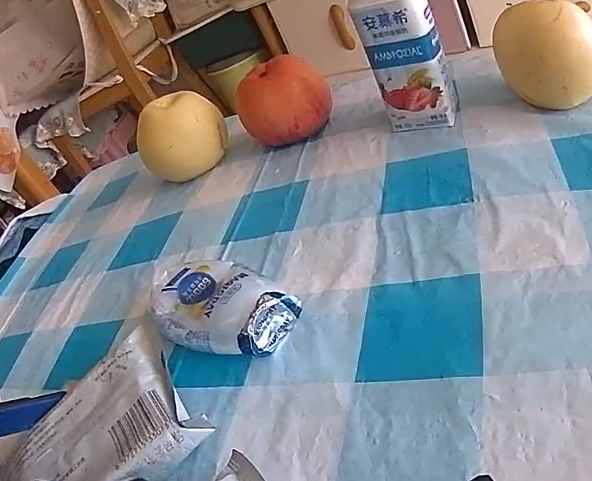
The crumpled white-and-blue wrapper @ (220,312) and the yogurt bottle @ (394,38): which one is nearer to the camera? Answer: The crumpled white-and-blue wrapper
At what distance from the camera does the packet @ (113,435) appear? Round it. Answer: About 20 cm
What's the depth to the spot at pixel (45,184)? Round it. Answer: About 147 cm
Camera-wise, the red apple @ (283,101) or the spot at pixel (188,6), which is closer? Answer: The red apple @ (283,101)
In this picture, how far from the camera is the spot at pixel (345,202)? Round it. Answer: About 31 cm
